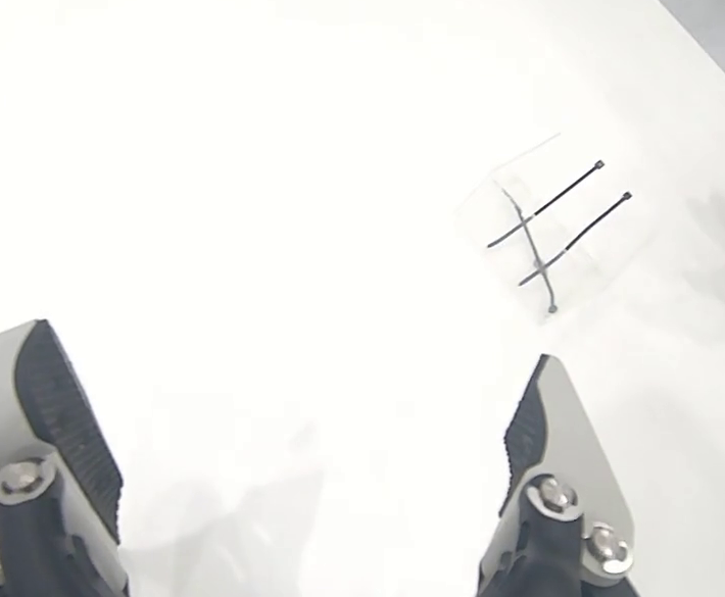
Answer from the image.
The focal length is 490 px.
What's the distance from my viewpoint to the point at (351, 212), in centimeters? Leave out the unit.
28.1
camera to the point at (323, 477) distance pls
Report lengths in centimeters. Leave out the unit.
19.6
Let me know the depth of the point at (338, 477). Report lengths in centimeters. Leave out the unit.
19.9
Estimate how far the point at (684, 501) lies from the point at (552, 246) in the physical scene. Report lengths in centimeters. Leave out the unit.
17.1
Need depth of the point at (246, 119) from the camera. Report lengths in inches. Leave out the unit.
11.1
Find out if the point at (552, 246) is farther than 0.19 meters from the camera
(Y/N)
Y
